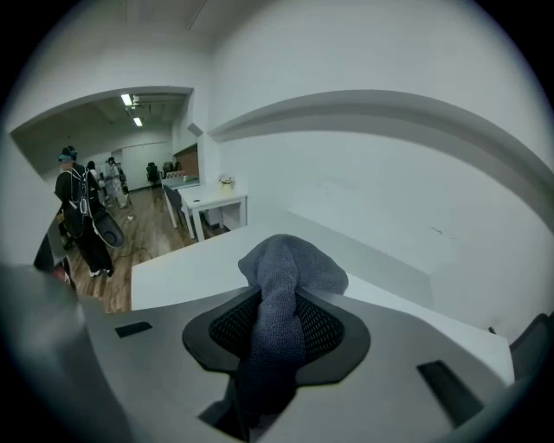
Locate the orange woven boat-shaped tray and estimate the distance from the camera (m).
No orange woven boat-shaped tray visible
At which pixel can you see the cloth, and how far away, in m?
(289, 264), 0.10m
